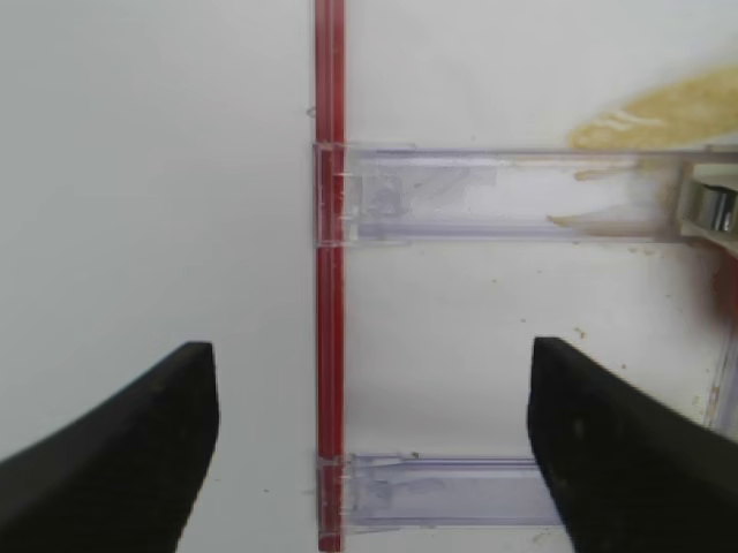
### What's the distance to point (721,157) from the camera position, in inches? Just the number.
8.1

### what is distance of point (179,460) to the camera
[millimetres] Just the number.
100

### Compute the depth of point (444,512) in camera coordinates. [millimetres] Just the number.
258

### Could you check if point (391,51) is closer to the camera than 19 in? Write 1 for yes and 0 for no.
1

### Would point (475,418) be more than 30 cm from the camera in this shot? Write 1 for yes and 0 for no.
0

